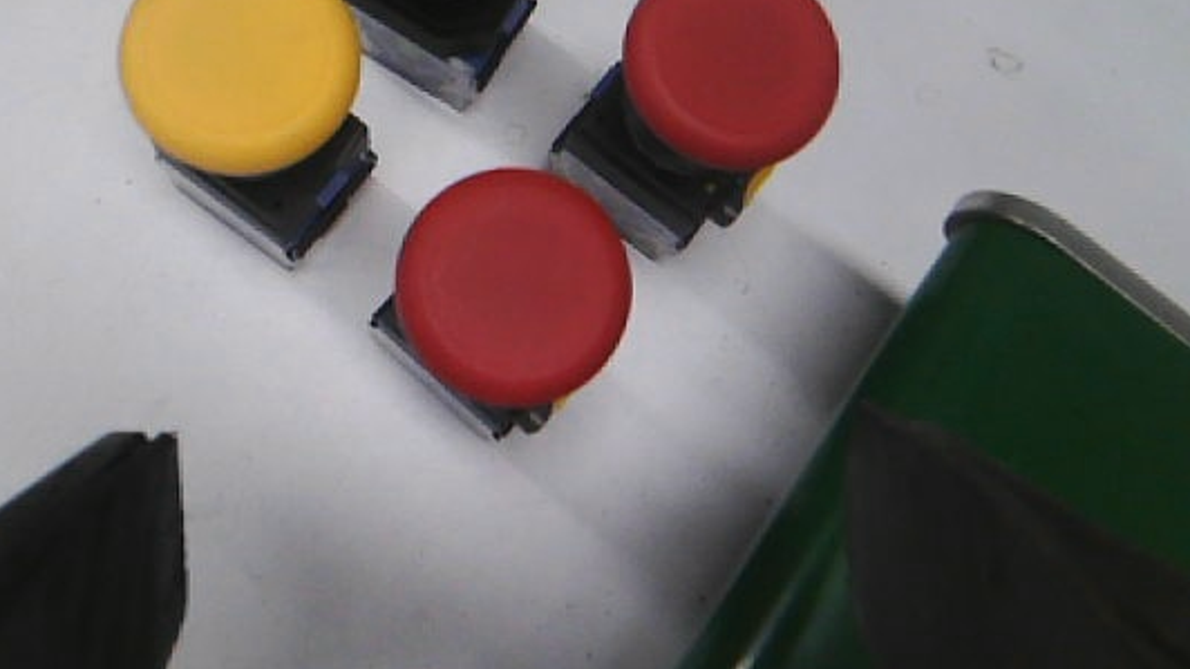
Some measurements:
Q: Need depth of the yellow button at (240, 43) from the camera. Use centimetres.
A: About 17.7 centimeters.
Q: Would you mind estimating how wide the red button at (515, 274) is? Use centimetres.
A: About 3.7 centimeters.
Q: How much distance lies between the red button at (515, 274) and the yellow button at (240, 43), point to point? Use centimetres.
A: About 5.8 centimeters.
